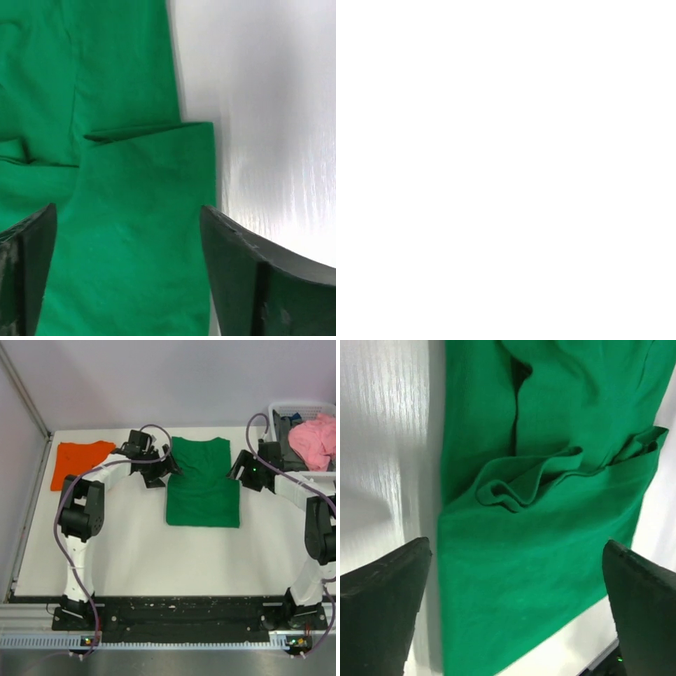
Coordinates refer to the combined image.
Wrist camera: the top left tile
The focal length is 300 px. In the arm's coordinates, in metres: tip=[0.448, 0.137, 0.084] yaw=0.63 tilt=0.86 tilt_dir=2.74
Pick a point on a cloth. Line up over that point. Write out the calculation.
Cloth: at (127, 210)
Going straight down, the gripper lands at: (171, 190)
Gap right in the image ≈ -0.030 m
Gap up in the image ≈ -0.018 m
Image right, in the arm's axes = (cos(yaw), sin(yaw)) = (cos(0.63), sin(0.63)) = (0.808, 0.589)
Image up, in the arm's axes = (-sin(yaw), cos(yaw)) = (-0.589, 0.808)
Move = gap right × image right + gap up × image up = -0.030 × (0.808, 0.589) + (-0.018) × (-0.589, 0.808) = (-0.014, -0.032) m
New position = tip + move = (0.448, 0.137) + (-0.014, -0.032) = (0.434, 0.105) m
Distance to move = √((-0.014)² + (-0.032)²) = 0.035 m
Lined up before moving (within 0.02 m)? 0.035 ≥ 0.02, so no
